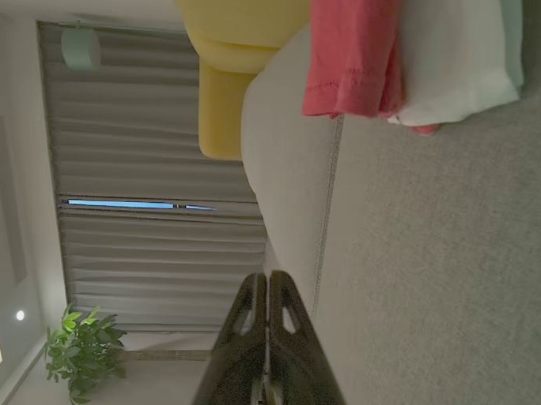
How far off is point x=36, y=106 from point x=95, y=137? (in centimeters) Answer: My estimate is 51 cm.
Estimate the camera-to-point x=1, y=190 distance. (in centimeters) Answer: Looks like 326 cm.
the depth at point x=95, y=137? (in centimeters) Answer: Depth: 356 cm.
